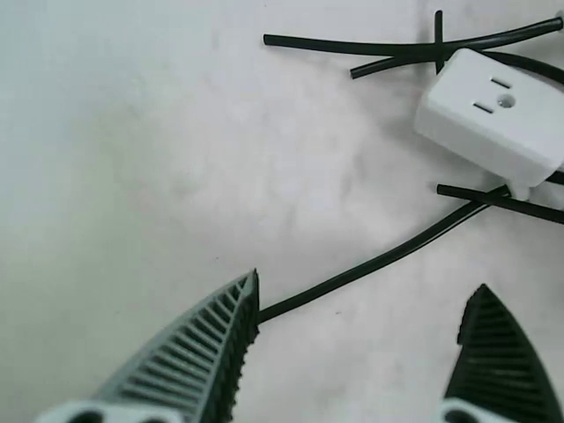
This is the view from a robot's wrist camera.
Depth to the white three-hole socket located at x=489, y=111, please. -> It's 14 centimetres away.
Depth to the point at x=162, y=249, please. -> It's 18 centimetres away.
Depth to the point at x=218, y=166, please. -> It's 18 centimetres away.
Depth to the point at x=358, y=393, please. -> It's 16 centimetres away.
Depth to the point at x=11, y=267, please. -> It's 19 centimetres away.
